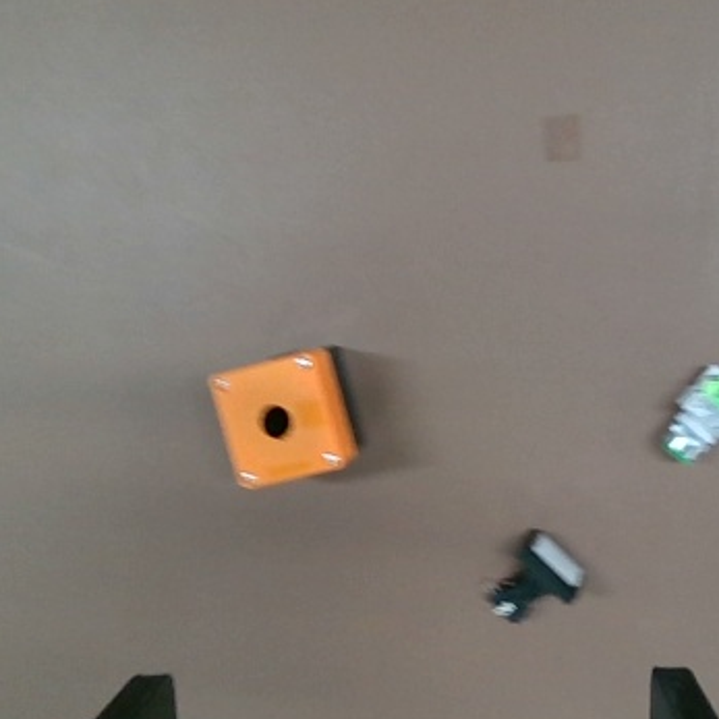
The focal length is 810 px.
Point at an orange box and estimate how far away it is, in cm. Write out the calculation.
Pixel: (284, 417)
Endpoints: (224, 434), (347, 403)
Size in the image = sqrt((347 - 224)^2 + (434 - 403)^2) = 127 px
True size ≈ 8.1 cm
Distance = focal length * true size / size in the image = 810 * 8.1 / 127 = 51.7 cm
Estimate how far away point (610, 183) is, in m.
0.532
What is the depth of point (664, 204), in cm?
53.0
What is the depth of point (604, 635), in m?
0.578
